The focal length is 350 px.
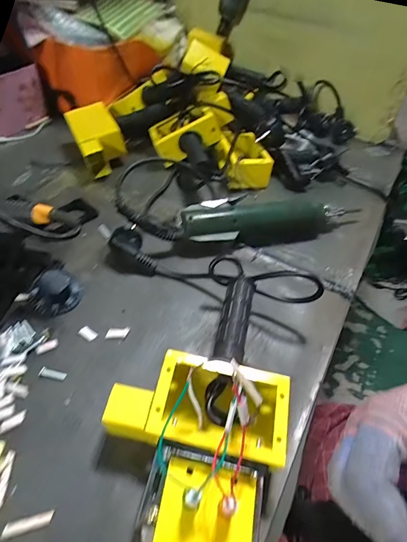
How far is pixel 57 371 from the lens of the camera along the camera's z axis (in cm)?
30.1

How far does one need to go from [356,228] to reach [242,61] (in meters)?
0.60

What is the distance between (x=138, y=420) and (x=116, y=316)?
12.9 centimetres

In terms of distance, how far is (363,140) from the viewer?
0.68 metres

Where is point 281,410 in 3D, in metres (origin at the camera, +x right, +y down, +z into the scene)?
(0.056, 0.101, 0.252)

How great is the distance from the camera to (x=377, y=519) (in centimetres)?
17.1

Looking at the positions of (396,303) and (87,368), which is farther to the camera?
(396,303)

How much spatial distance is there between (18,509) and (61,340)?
0.429 ft

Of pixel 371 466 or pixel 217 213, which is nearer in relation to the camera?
pixel 371 466

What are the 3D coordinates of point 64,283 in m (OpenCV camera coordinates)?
(-0.137, 0.013, 0.343)

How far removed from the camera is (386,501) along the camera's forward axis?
0.17 m

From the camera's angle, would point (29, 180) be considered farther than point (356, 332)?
No

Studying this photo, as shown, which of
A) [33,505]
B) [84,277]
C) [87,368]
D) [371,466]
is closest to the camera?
[371,466]

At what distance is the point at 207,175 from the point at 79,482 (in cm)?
35.0

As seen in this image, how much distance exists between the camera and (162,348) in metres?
0.33

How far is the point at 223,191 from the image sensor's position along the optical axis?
0.47 meters

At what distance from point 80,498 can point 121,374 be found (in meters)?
0.10

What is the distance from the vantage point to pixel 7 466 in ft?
0.81

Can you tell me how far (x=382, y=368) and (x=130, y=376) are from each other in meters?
1.14

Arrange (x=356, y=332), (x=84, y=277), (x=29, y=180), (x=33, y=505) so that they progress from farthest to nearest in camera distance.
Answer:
(x=356, y=332), (x=29, y=180), (x=84, y=277), (x=33, y=505)

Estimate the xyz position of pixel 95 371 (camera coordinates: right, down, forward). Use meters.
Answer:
(-0.096, 0.090, 0.309)

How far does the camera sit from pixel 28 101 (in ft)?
1.95

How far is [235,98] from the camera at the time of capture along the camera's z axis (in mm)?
557
